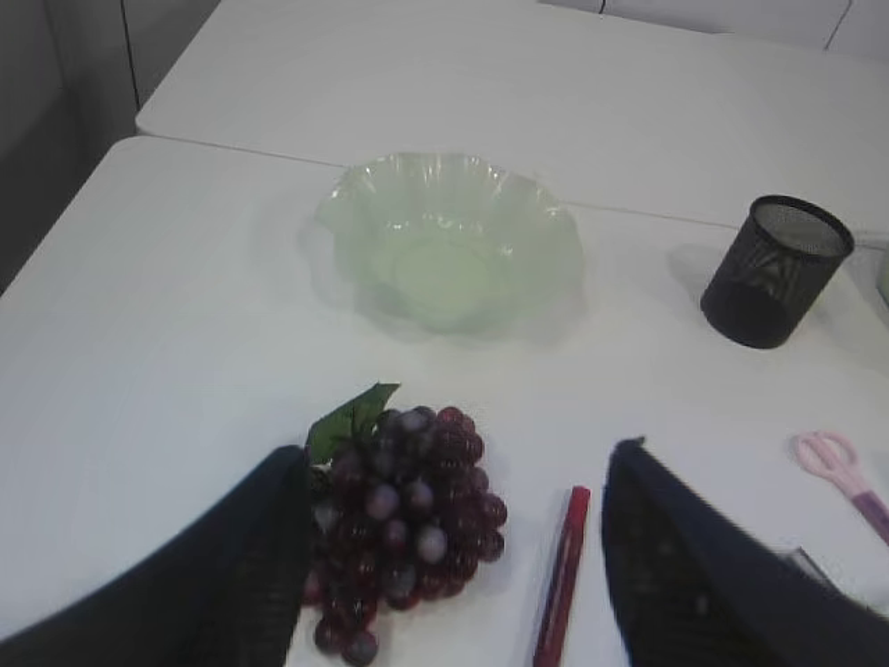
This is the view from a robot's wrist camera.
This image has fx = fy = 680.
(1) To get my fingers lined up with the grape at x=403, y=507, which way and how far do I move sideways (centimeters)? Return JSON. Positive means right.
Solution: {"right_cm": -2.6}
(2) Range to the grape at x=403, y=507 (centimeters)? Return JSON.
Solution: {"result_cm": 36.3}
